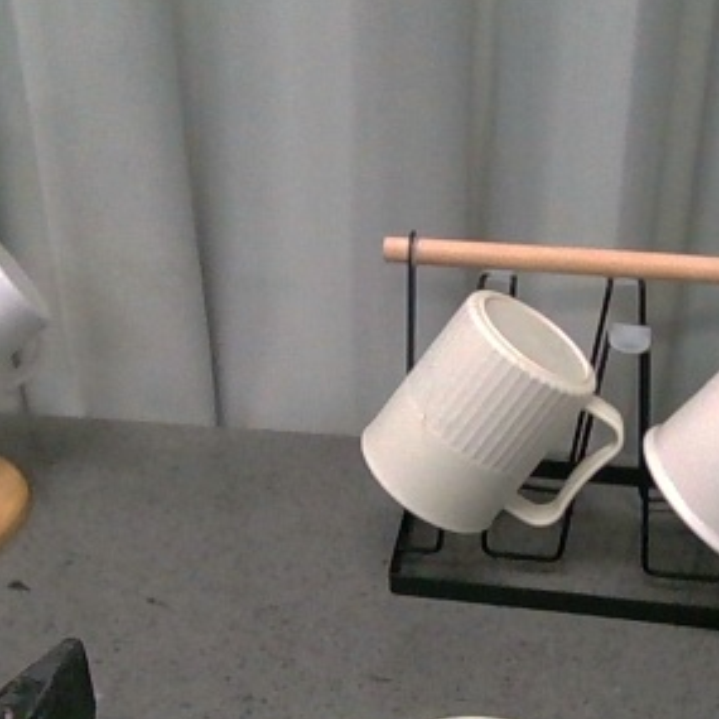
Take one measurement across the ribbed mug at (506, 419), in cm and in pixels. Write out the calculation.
True size ≈ 11.4 cm
Endpoints: (424, 522), (570, 341)
Size in pixels = √((570 - 424)² + (522 - 341)²) = 233 px
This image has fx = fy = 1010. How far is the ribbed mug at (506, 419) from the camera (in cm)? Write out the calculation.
Depth = focal length × true size / size in pixels = 1010 × 11.4 / 233 = 49.4 cm
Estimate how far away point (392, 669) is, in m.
0.499
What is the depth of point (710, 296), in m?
0.567
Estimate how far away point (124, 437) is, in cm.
69.2
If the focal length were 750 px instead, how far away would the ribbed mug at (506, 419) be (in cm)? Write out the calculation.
Depth = focal length × true size / size in pixels = 750 × 11.4 / 233 = 36.7 cm
